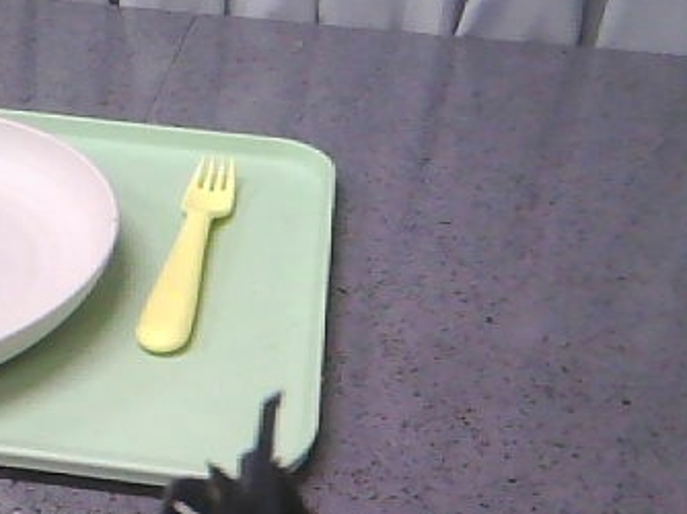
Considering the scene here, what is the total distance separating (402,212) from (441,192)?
1.31 inches

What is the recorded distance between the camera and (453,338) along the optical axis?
443mm

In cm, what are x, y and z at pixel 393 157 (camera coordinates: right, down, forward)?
(2.8, -5.7, 58.7)

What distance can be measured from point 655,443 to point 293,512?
0.33 meters

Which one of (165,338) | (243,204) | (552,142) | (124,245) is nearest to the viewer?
(165,338)

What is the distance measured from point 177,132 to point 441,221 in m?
0.15

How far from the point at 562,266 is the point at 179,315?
0.636ft

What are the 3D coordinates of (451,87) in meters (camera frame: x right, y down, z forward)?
(0.070, -0.112, 0.685)

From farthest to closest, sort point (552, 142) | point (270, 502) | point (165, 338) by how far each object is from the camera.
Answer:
1. point (552, 142)
2. point (165, 338)
3. point (270, 502)

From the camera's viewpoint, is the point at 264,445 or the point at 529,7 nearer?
the point at 264,445

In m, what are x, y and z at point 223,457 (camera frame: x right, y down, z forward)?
(-0.043, 0.072, 0.360)

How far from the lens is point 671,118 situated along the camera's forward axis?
2.203ft

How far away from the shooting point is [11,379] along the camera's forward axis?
38.0 centimetres

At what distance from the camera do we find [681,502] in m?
0.38

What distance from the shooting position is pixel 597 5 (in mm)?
774

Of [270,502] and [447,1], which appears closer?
[270,502]

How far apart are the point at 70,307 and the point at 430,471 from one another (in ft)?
0.49

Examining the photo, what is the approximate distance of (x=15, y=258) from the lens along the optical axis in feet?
1.45

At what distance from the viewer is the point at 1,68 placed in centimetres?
64.1

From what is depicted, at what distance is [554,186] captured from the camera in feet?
1.89

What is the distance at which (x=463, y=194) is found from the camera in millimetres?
558

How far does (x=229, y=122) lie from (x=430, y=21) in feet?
0.78

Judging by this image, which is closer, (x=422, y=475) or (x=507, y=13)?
(x=422, y=475)
